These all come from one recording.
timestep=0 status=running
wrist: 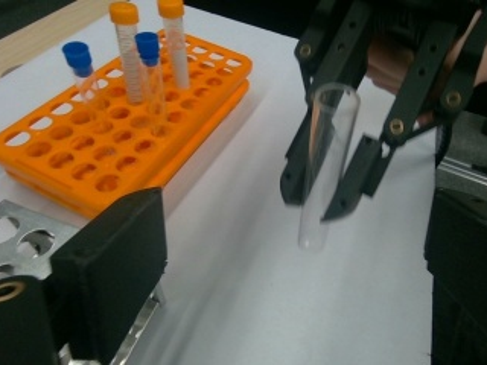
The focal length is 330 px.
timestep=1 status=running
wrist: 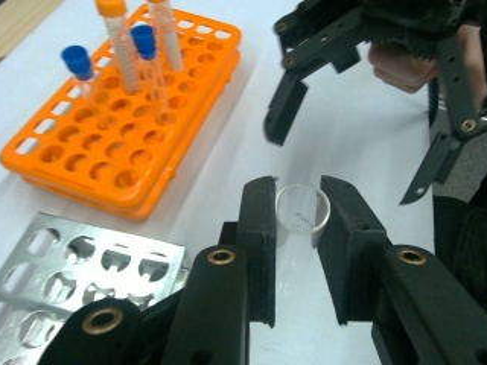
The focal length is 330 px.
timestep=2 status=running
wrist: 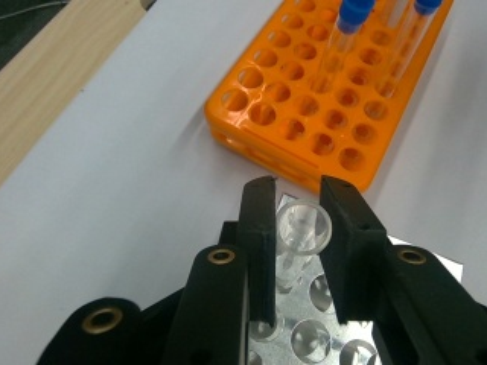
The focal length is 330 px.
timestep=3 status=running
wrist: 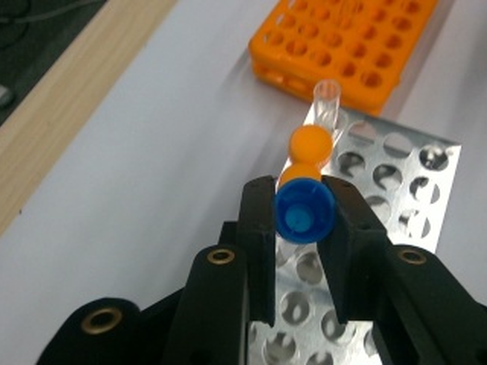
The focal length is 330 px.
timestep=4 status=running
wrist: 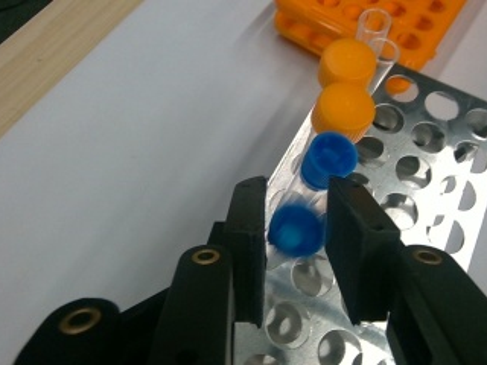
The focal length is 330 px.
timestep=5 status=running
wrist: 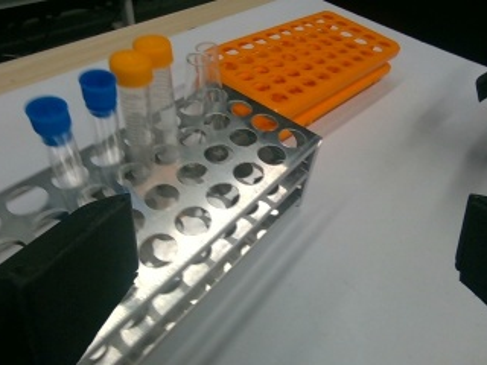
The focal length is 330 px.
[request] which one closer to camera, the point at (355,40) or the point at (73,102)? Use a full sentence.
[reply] Comparing the point at (355,40) and the point at (73,102), the smaller distance from the camera belongs to the point at (73,102).
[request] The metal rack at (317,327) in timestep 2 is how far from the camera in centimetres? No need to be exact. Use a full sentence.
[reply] From where the picture was taken, the metal rack at (317,327) in timestep 2 is about 15 cm away.
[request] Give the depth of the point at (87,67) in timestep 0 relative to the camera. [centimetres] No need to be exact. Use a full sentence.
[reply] Looking through the camera, the point at (87,67) in timestep 0 is about 23 cm away.
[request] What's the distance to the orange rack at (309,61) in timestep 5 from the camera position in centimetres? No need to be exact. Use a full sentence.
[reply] The range from the camera to the orange rack at (309,61) in timestep 5 is 35 cm.
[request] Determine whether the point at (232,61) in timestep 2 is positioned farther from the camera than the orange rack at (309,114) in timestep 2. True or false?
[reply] True.
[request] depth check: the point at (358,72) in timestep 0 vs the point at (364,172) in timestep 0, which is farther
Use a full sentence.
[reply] Out of the point at (358,72) in timestep 0 and the point at (364,172) in timestep 0, the one further from the camera is the point at (358,72) in timestep 0.
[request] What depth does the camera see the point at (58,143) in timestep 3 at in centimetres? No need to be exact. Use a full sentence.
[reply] The point at (58,143) in timestep 3 appears at a camera distance of 34 cm.
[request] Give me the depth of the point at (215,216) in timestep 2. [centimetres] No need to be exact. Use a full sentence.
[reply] The distance between the lens and the point at (215,216) in timestep 2 is 25 cm.
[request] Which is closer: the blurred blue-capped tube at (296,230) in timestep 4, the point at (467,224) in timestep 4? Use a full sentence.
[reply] Of the blurred blue-capped tube at (296,230) in timestep 4 and the point at (467,224) in timestep 4, the one in front from the camera's view is the blurred blue-capped tube at (296,230) in timestep 4.
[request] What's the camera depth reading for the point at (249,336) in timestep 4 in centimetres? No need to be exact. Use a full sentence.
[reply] The z-distance from the camera to the point at (249,336) in timestep 4 is 14 cm.
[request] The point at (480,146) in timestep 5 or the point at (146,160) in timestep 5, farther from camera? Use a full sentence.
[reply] Given the point at (480,146) in timestep 5 and the point at (146,160) in timestep 5, the farther one from the lens is the point at (480,146) in timestep 5.
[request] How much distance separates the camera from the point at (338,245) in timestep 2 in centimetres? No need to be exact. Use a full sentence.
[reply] The point at (338,245) in timestep 2 appears at a camera distance of 8 cm.
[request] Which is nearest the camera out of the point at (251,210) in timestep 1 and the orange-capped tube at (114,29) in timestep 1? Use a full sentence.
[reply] Checking the point at (251,210) in timestep 1 against the orange-capped tube at (114,29) in timestep 1, the one with less depth is the point at (251,210) in timestep 1.
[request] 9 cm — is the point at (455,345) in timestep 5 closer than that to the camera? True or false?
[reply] False.
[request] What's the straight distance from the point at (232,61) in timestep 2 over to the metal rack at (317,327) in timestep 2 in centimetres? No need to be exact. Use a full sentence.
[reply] A string stretched from the point at (232,61) in timestep 2 to the metal rack at (317,327) in timestep 2 would measure 24 cm.
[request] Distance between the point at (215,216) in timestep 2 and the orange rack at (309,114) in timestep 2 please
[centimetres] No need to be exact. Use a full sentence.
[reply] A straight line from the point at (215,216) in timestep 2 to the orange rack at (309,114) in timestep 2 would be 10 cm long.
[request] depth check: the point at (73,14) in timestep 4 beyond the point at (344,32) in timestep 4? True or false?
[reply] True.
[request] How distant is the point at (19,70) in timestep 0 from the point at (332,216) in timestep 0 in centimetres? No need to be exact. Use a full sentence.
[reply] The Euclidean distance from the point at (332,216) in timestep 0 to the point at (19,70) in timestep 0 measures 43 cm.
